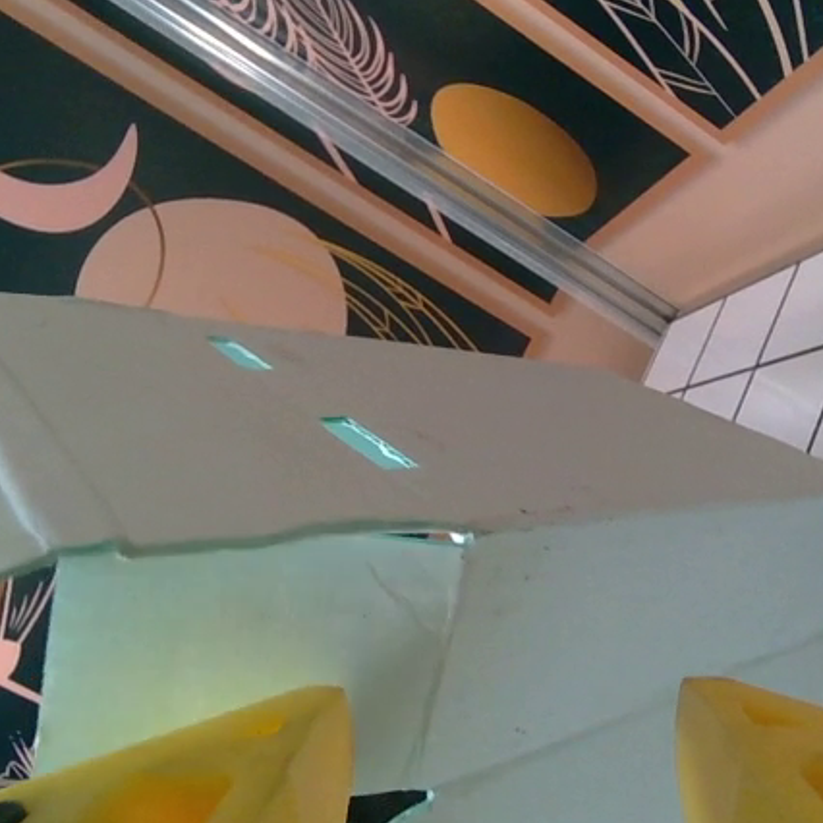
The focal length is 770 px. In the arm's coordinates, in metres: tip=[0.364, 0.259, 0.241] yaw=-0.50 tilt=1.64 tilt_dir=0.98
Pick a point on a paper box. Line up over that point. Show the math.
Paper box: at (213, 480)
Going straight down, the gripper lands at: (510, 722)
Error right in the image ≈ 0.006 m (as if seen from straight overhead; perspective puts the point's pixel left of the landing spot)
Error up in the image ≈ 0.006 m
Image right, in the arm's axes = (cos(yaw), sin(yaw)) = (cos(-0.50), sin(-0.50)) = (0.878, -0.479)
Image up, in the arm's axes = (-sin(yaw), cos(yaw)) = (0.479, 0.878)
Move = error right * image right + error up * image up = 0.006 * (0.878, -0.479) + 0.006 * (0.479, 0.878) = (0.008, 0.002) m
Goal = tip + move = (0.364, 0.259) + (0.008, 0.002) = (0.372, 0.261) m
Distance to move = sqrt(0.008^2 + 0.002^2) = 0.008 m
Already lined up (within 0.02 m)? 0.008 < 0.02, so yes
